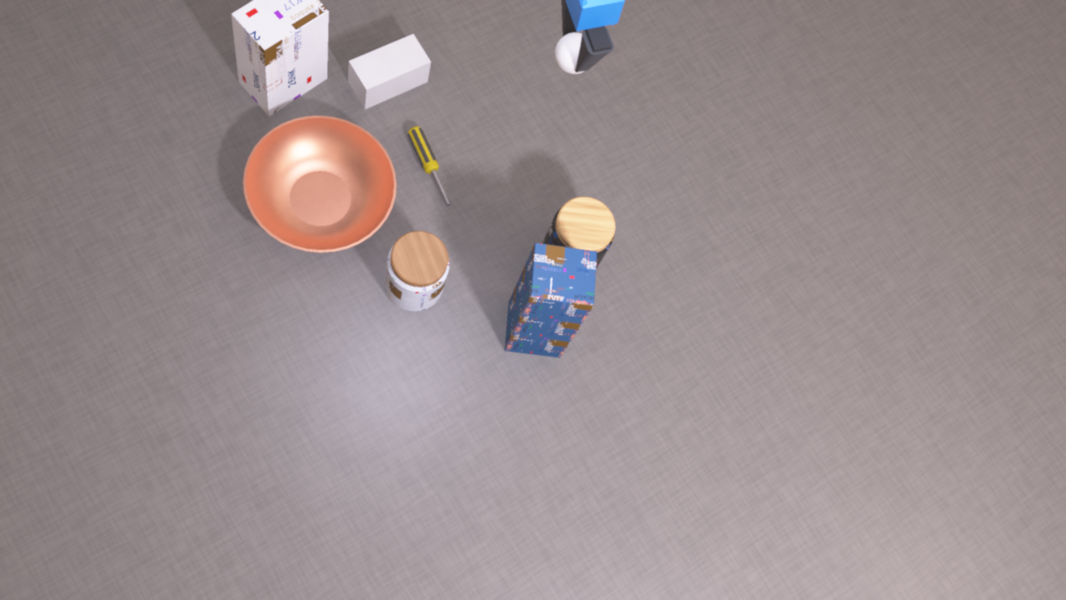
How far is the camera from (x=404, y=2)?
1.640 meters

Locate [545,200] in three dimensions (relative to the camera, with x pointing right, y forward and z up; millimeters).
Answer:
(16, 1572, 133)

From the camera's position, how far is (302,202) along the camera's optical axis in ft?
4.945

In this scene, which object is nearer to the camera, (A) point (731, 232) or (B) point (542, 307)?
(B) point (542, 307)

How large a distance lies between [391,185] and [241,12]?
27.4cm

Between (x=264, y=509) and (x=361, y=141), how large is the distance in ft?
1.572

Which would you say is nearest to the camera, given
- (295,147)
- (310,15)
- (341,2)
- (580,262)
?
(580,262)

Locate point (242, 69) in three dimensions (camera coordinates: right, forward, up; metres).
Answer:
(-0.371, 1.507, 0.294)

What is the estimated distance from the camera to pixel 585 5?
1121 millimetres

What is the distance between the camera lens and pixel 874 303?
1.605 metres

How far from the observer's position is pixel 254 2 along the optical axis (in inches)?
55.75

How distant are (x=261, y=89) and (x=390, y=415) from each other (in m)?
0.447

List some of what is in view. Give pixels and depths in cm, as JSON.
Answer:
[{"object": "box", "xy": [281, 49], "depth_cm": 142.3}, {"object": "screwdriver", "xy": [426, 157], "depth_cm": 154.0}]

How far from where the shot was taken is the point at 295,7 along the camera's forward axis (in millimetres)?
1424

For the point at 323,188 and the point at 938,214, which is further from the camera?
the point at 938,214

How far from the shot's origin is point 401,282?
1.413m

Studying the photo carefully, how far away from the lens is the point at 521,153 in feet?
5.218

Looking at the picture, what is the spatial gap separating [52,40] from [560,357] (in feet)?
2.542
